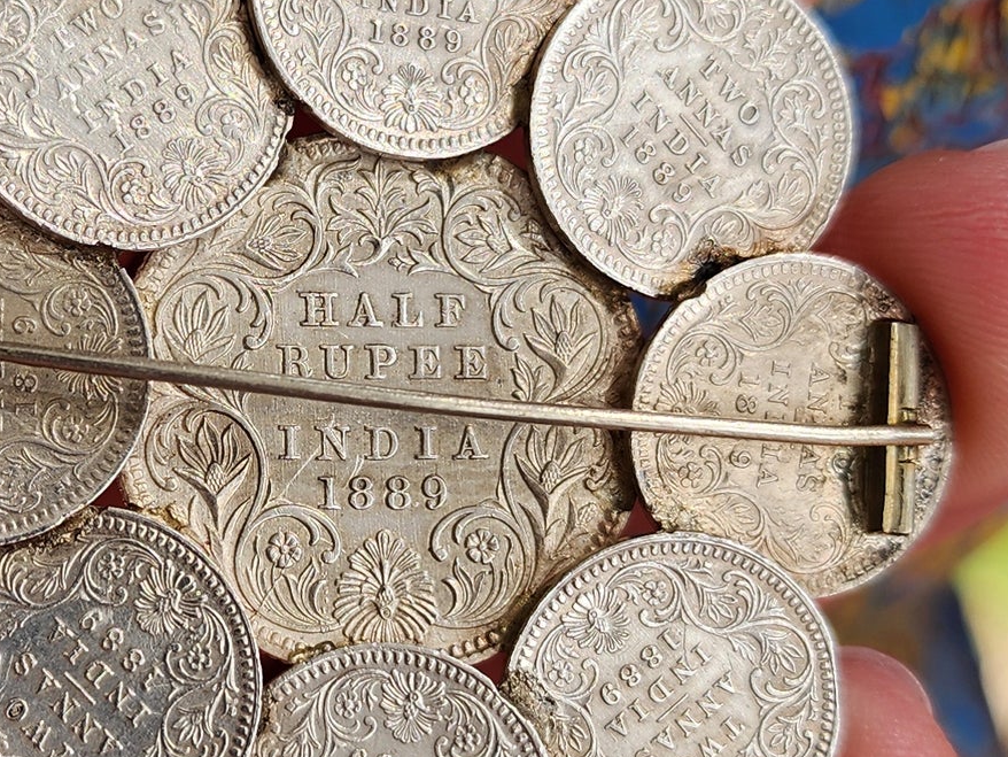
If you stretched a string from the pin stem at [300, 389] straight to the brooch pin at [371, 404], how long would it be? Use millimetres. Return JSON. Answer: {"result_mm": 4}
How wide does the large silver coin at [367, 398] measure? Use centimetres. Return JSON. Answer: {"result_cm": 2.3}
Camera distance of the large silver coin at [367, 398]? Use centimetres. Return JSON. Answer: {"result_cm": 14.0}
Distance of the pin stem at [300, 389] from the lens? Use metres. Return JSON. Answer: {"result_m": 0.139}
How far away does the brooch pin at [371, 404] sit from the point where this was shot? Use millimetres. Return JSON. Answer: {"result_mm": 141}
